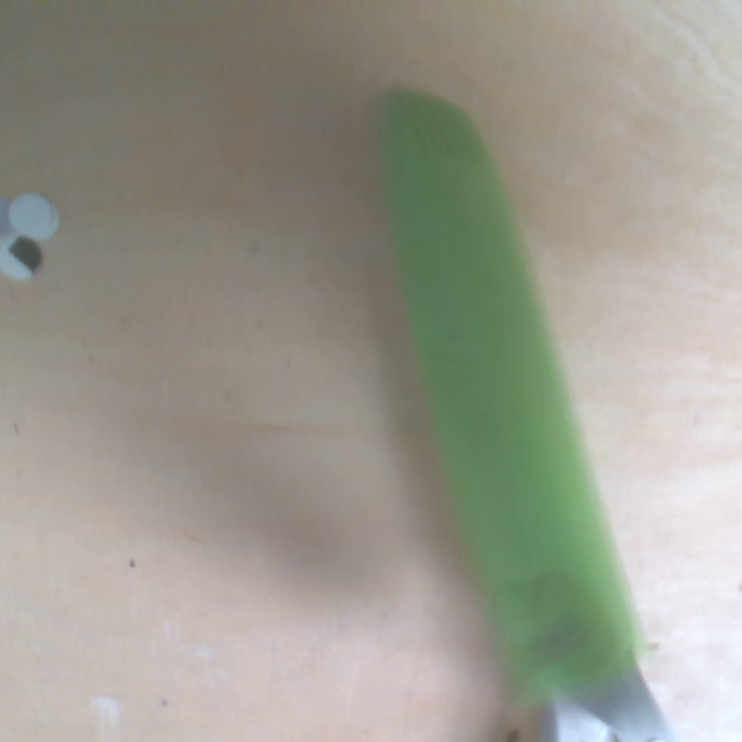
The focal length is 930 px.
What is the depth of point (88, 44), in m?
0.176
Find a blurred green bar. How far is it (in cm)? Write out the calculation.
Pixel: (496, 449)
Edges: (439, 444), (570, 404)
Apparent size = √((570 − 439)² + (444 − 404)²) = 137 px
Real size ≈ 2.6 cm
Distance from the camera = focal length × real size ÷ apparent size = 930 × 2.6 ÷ 137 = 17.6 cm
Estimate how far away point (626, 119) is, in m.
0.177
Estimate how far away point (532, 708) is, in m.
0.185
